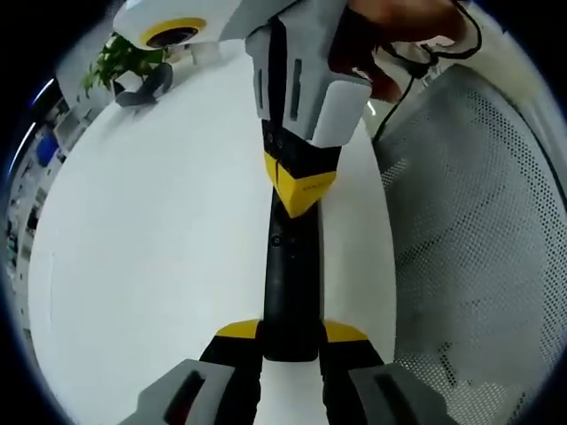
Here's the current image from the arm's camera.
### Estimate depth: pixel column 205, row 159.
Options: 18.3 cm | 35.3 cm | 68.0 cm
18.3 cm

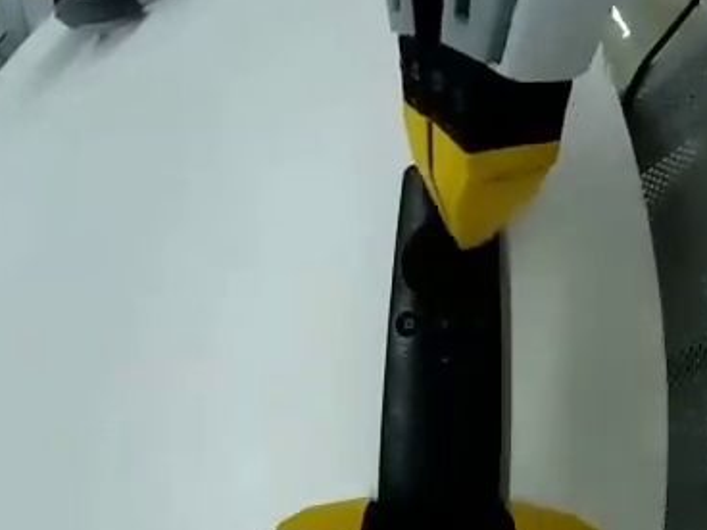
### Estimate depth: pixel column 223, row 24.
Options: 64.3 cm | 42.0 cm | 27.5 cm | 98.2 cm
27.5 cm

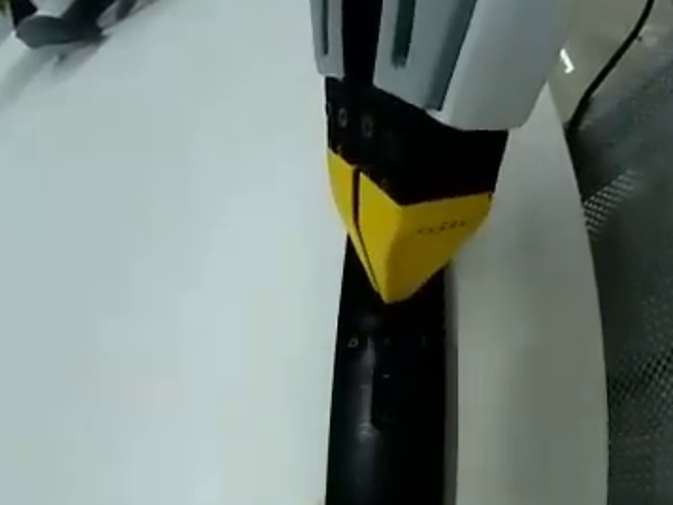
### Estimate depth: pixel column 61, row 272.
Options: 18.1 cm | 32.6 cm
18.1 cm

